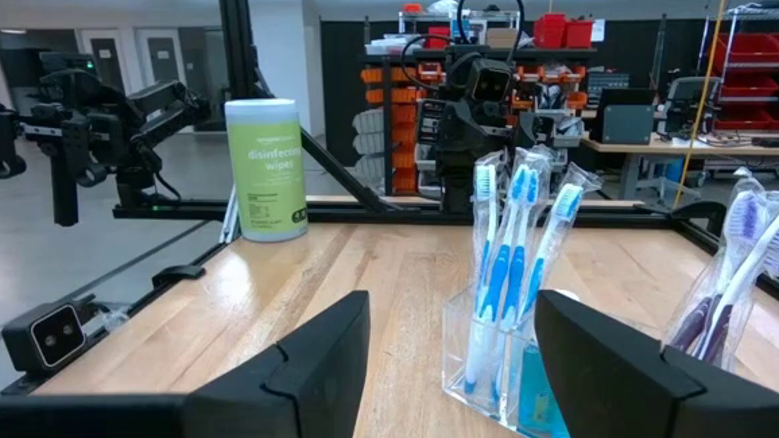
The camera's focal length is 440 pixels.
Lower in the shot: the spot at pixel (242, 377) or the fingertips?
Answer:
the spot at pixel (242, 377)
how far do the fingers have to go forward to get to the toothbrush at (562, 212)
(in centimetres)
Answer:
23.1
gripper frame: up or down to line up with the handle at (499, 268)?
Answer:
down
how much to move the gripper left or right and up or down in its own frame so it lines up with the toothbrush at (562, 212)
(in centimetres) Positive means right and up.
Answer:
[10.9, -5.1]
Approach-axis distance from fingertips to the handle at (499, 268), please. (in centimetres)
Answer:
21.0
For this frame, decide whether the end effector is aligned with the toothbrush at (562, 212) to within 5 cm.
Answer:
no
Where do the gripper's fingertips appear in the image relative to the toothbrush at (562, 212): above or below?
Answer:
below
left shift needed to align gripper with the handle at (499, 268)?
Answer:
no
